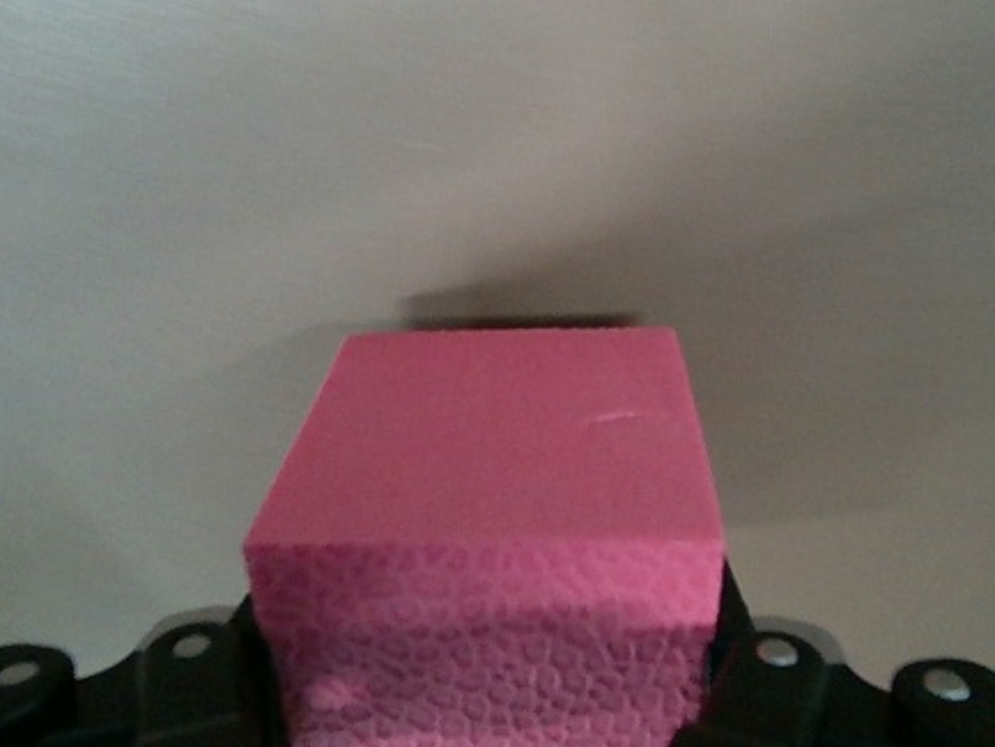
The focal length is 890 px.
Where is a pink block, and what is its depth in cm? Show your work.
Location: (488, 541)
Endpoints: (247, 561), (720, 561)
Apparent size = 720 − 247 = 473 px
Real size ≈ 5.9 cm
Distance from the camera = focal length × real size / apparent size = 890 × 5.9 / 473 = 11.1 cm
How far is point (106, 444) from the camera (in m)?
0.191
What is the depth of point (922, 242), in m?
0.168
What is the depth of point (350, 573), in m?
0.110
